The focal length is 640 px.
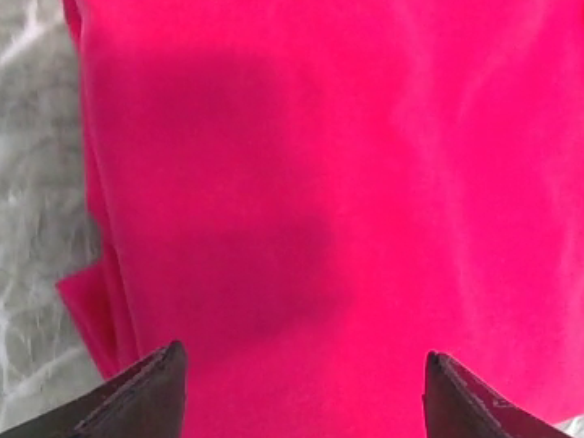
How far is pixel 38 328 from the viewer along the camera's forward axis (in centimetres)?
18.8

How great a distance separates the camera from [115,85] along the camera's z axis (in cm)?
16.5

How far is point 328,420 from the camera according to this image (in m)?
0.206

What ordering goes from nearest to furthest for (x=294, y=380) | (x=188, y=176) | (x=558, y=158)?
(x=188, y=176) < (x=294, y=380) < (x=558, y=158)

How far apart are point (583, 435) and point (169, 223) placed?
285mm

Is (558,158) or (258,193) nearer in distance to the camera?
(258,193)

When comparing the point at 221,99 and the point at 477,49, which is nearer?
the point at 221,99

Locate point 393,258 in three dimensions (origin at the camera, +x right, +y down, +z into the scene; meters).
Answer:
(0.034, 0.013, 0.209)

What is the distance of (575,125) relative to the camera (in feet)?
0.782

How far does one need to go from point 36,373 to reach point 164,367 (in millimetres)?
78

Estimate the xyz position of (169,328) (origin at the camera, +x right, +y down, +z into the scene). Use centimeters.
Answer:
(-3.5, 3.1, 18.0)

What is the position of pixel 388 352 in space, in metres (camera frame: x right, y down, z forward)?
(0.033, 0.046, 0.212)

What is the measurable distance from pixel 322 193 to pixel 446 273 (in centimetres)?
5.9

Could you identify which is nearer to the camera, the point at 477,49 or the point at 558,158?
the point at 477,49

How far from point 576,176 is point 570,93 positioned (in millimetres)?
31

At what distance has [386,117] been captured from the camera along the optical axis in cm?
19.9

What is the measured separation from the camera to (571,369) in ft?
0.848

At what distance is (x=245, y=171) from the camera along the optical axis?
0.182 meters

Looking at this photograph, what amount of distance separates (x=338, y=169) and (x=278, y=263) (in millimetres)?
34

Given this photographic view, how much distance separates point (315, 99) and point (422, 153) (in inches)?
1.68

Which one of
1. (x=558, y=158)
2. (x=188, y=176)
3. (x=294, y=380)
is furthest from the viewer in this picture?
(x=558, y=158)

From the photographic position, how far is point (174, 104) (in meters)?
0.172

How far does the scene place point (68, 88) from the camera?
0.615 ft
